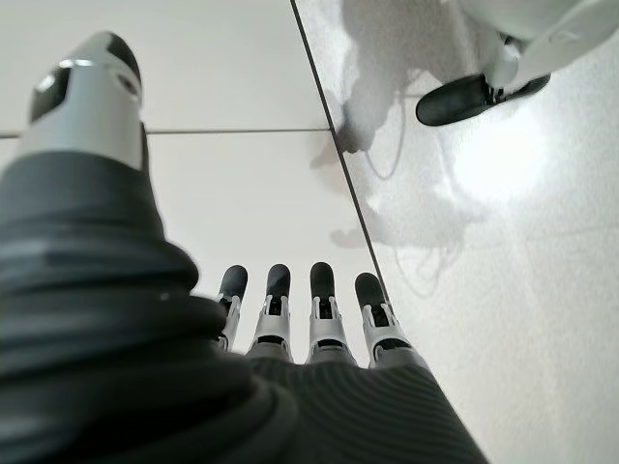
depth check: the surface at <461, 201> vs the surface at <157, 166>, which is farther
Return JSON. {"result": "surface at <461, 201>"}
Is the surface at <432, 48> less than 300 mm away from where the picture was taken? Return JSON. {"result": false}
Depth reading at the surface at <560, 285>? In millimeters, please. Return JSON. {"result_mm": 555}
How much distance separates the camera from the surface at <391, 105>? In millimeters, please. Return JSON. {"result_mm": 582}
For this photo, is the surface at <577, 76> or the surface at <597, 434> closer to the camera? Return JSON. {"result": "surface at <577, 76>"}
